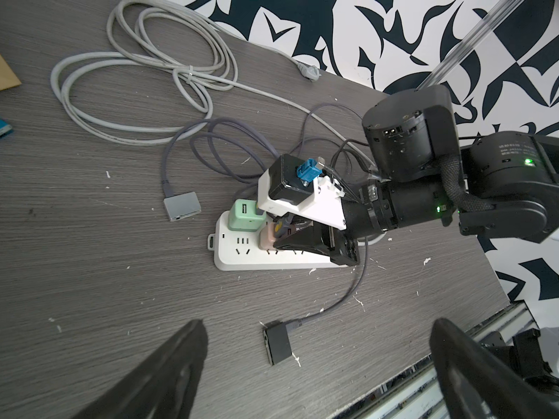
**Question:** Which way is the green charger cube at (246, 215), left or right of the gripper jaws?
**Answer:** left

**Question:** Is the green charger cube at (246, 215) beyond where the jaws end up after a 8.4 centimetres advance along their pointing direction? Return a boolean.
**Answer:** true

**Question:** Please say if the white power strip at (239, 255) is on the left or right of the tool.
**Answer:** left

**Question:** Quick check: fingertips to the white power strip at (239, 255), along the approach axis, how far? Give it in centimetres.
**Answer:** 18.7

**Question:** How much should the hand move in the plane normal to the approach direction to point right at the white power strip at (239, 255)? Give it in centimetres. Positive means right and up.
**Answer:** [-10.0, -11.3]

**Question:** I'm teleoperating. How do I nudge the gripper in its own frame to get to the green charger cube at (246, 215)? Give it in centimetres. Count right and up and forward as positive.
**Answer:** [-8.6, -6.1, 19.5]

